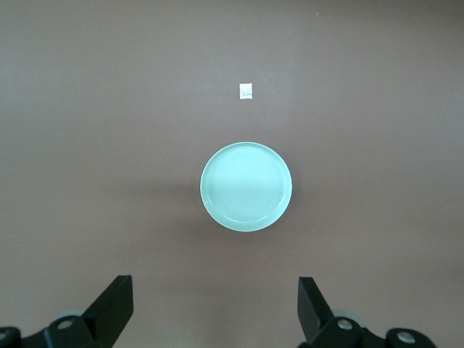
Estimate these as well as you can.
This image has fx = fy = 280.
claw alignment to the green plate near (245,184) = 3.2 cm to the right and 1.0 cm up
the green plate depth = 58.1 cm
